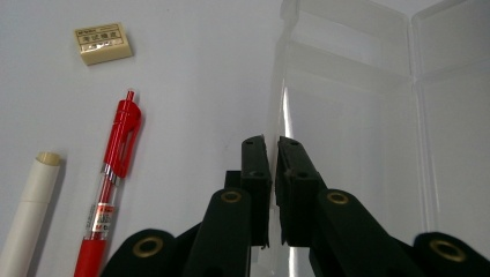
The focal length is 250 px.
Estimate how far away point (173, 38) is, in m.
0.199
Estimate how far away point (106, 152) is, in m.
0.150
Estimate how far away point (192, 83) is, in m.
0.189
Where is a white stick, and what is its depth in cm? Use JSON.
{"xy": [21, 241], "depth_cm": 12.6}
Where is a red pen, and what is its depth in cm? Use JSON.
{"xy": [126, 124], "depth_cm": 15.8}
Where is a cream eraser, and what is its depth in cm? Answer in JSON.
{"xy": [103, 43], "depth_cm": 17.1}
